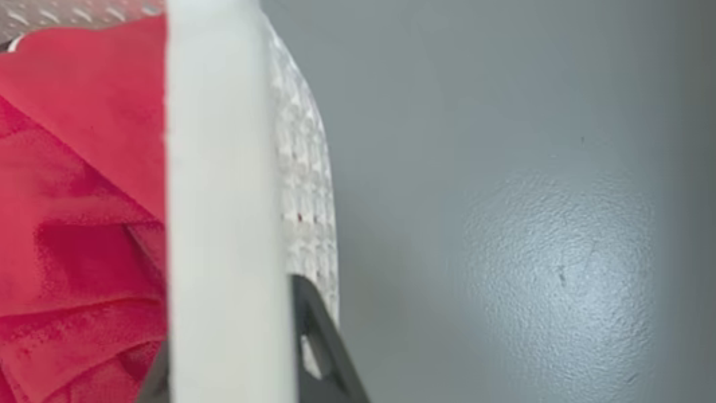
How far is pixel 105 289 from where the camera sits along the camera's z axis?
15.1 cm

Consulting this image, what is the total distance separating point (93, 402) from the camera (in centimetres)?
14.9

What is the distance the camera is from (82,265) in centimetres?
15.1

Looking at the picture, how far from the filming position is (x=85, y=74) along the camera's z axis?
16.0 cm

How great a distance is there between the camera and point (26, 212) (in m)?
0.15

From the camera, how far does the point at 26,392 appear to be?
141 millimetres

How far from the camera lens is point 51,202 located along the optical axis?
0.488ft

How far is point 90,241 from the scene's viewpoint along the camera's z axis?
0.507ft
